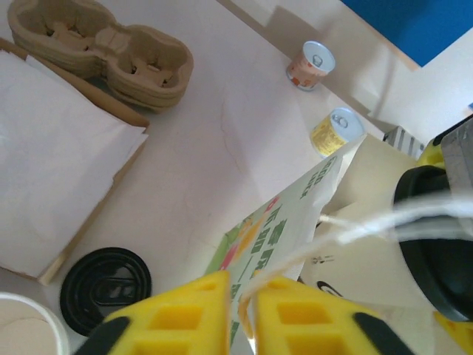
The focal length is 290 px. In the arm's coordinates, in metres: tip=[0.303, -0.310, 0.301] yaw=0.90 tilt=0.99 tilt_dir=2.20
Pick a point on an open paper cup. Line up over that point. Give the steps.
Open paper cup: pixel (22, 325)
Going straight down, the gripper lands at: (148, 318)
Offset right in the image ≈ -0.112 m
Offset up in the image ≈ -0.007 m
Image right, in the arm's axes = (cos(yaw), sin(yaw)) = (cos(0.90), sin(0.90)) = (0.622, 0.783)
Image up, in the arm's axes = (-sin(yaw), cos(yaw)) = (-0.783, 0.622)
Move = offset right × image right + offset up × image up = -0.112 × (0.622, 0.783) + (-0.007) × (-0.783, 0.622) = (-0.064, -0.092) m
Goal = tip + move = (0.303, -0.310) + (-0.064, -0.092) = (0.239, -0.402) m
Distance to move = √((-0.064)² + (-0.092)²) = 0.112 m
Lined up already (within 0.02 m)? 0.112 ≥ 0.02, so no
